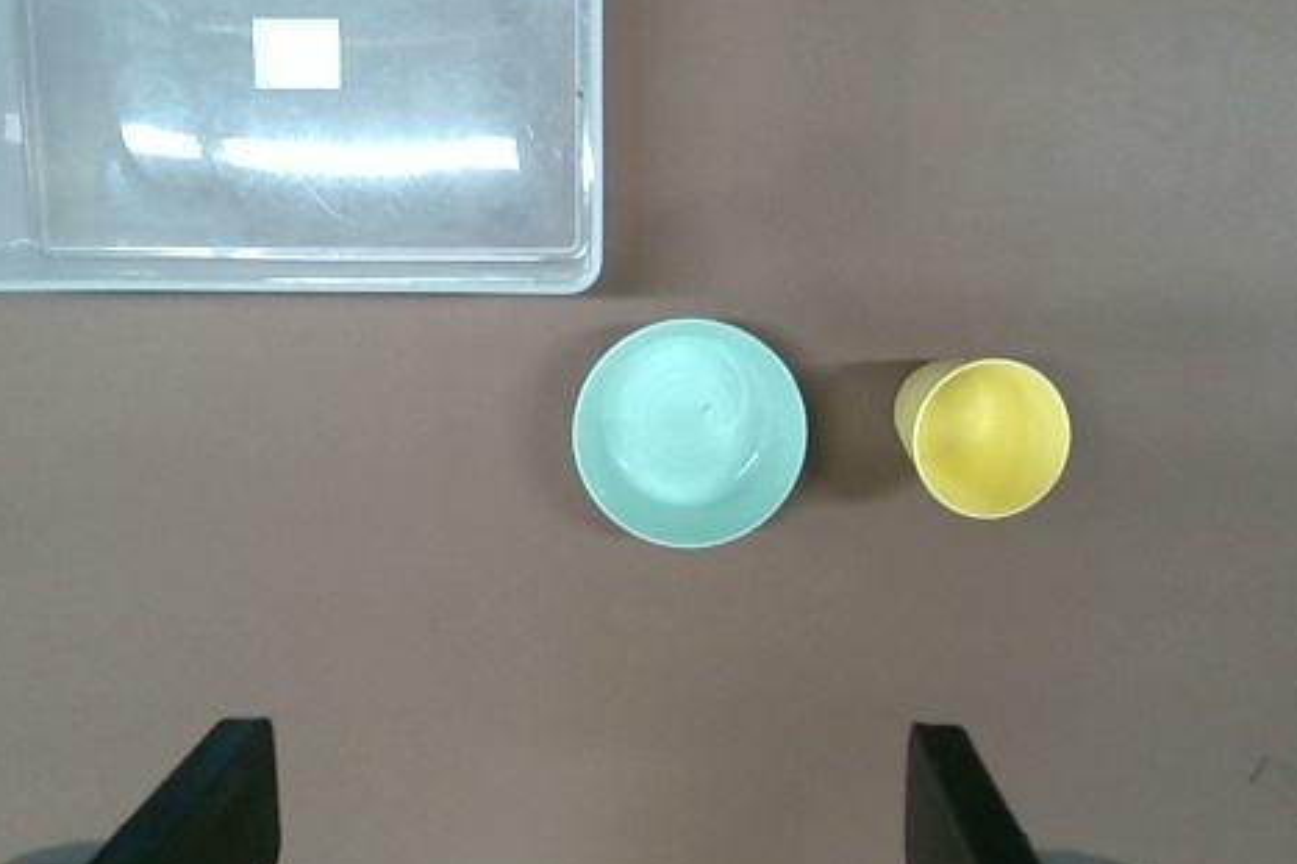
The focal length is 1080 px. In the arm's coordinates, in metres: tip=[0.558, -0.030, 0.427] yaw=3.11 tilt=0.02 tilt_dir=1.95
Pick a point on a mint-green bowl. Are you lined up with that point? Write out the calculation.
Mint-green bowl: at (690, 432)
Going straight down, the gripper lands at: (634, 411)
Gap right in the image ≈ 0.030 m
Gap up in the image ≈ -0.012 m
Image right, in the arm's axes = (cos(yaw), sin(yaw)) = (cos(3.11), sin(3.11)) = (-1.000, 0.032)
Image up, in the arm's axes = (-sin(yaw), cos(yaw)) = (-0.032, -1.000)
Move = gap right * image right + gap up * image up = 0.030 * (-1.000, 0.032) + (-0.012) * (-0.032, -1.000) = (-0.030, 0.013) m
New position = tip + move = (0.558, -0.030) + (-0.030, 0.013) = (0.528, -0.017) m
Length of the move = sqrt((-0.030)^2 + 0.013^2) = 0.033 m
Lined up (within 0.02 m)? 0.033 >= 0.02, so no
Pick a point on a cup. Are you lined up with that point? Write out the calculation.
Cup: at (978, 423)
Going straight down, the gripper lands at: (634, 411)
Gap right in the image ≈ 0.183 m
Gap up in the image ≈ -0.008 m
Image right, in the arm's axes = (cos(yaw), sin(yaw)) = (cos(3.11), sin(3.11)) = (-1.000, 0.032)
Image up, in the arm's axes = (-sin(yaw), cos(yaw)) = (-0.032, -1.000)
Move = gap right * image right + gap up * image up = 0.183 * (-1.000, 0.032) + (-0.008) * (-0.032, -1.000) = (-0.183, 0.014) m
New position = tip + move = (0.558, -0.030) + (-0.183, 0.014) = (0.375, -0.016) m
Length of the move = sqrt((-0.183)^2 + 0.014^2) = 0.184 m
Lined up (within 0.02 m)? 0.184 >= 0.02, so no
